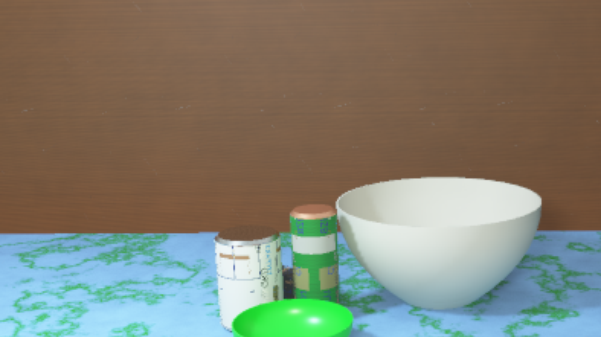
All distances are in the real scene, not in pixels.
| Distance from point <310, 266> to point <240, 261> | 7.9cm |
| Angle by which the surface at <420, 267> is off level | 64° |
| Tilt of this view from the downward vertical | 78° |
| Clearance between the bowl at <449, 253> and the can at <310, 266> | 1.2cm |
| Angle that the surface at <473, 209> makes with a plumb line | 20° |
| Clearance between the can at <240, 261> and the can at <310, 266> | 1.2cm |
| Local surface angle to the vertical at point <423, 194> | 10° |
